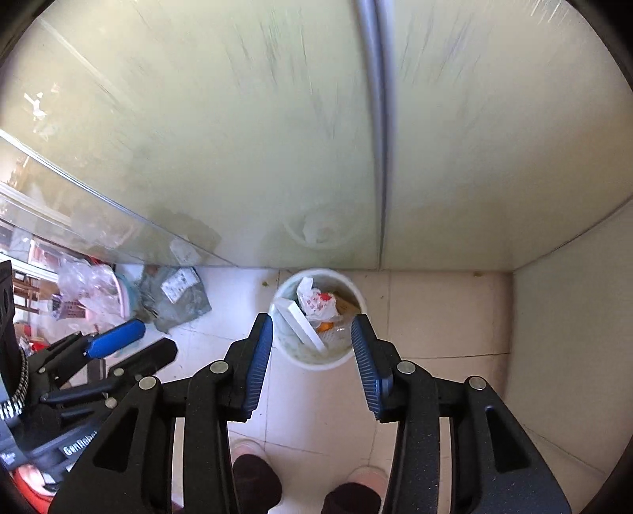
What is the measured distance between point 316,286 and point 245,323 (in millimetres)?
268

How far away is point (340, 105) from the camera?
0.318 ft

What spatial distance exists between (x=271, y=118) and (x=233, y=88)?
0.089ft

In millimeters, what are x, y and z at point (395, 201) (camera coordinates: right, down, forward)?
(69, -48, 182)

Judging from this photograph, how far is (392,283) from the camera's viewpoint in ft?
1.70

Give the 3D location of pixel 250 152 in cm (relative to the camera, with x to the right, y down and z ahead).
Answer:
(-3.7, -6.8, 13.9)

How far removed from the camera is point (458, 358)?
0.45m

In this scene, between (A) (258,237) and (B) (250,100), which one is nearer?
(B) (250,100)

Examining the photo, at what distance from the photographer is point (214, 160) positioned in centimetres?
14.6

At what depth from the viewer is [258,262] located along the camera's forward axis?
0.44 metres

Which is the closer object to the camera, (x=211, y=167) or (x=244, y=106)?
(x=244, y=106)

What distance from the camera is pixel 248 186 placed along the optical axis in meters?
0.18

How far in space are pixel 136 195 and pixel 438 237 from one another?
0.32 m

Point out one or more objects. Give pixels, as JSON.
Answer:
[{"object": "wall", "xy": [574, 336]}]

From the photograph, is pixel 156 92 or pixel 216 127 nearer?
pixel 156 92

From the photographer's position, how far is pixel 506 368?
37.8 centimetres

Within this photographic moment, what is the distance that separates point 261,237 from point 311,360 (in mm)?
271

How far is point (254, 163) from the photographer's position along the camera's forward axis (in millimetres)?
151
